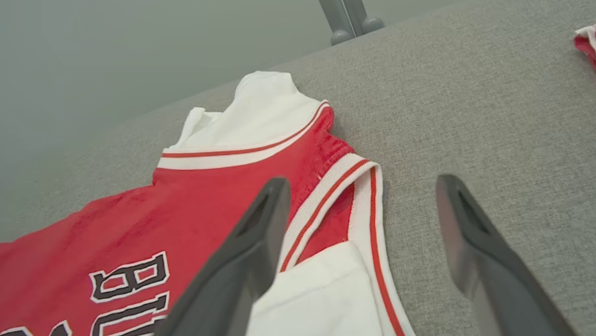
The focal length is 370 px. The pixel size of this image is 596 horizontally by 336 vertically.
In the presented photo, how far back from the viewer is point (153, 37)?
2.414ft

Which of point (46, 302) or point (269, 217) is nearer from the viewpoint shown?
point (269, 217)

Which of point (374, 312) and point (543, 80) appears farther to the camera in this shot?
point (543, 80)

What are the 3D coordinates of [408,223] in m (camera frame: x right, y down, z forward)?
(0.062, 0.031, 0.200)

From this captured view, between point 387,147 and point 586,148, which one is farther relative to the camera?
point 387,147

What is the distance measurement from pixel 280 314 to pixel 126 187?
0.228 m

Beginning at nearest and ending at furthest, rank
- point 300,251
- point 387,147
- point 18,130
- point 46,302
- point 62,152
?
point 300,251 → point 387,147 → point 46,302 → point 62,152 → point 18,130

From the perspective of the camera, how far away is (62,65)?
31.38 inches

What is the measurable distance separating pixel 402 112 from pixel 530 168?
0.320ft

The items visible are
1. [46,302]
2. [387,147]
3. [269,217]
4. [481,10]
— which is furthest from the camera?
[481,10]

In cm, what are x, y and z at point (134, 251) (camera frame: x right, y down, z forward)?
(-11.5, 5.9, 28.0)

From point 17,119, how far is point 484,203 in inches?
40.98

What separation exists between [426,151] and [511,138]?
0.051 metres

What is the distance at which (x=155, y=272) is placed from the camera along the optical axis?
259 millimetres

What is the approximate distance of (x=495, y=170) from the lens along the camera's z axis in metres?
0.196

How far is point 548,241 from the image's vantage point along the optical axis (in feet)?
0.528

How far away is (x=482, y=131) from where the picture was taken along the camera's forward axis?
217mm

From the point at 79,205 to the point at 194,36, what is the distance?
45.7 cm

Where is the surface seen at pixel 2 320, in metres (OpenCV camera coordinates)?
(-0.219, 0.114, 0.300)

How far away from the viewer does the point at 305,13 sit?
0.676 meters

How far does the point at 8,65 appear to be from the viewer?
802 millimetres

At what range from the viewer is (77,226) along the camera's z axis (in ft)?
1.071

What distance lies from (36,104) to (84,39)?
23.1 centimetres
